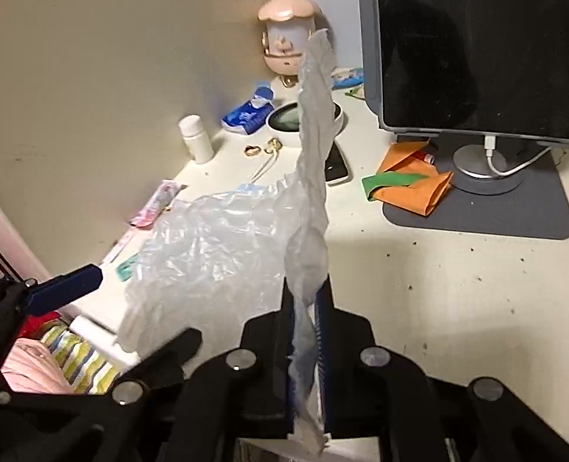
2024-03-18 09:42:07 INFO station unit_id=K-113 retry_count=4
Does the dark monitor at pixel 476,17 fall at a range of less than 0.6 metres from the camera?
yes
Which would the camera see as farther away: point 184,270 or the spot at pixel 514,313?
That would be the spot at pixel 514,313.
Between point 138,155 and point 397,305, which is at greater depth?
Point 138,155 lies farther out.
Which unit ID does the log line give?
Unit ID K-113
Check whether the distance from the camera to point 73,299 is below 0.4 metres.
yes
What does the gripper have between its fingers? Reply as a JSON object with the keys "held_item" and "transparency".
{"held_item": "plastic bag", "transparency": "translucent"}
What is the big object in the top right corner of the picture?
It is a monitor with a dark screen.
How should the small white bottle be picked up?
Grip it gently around its sides and keep it upright while lifting.
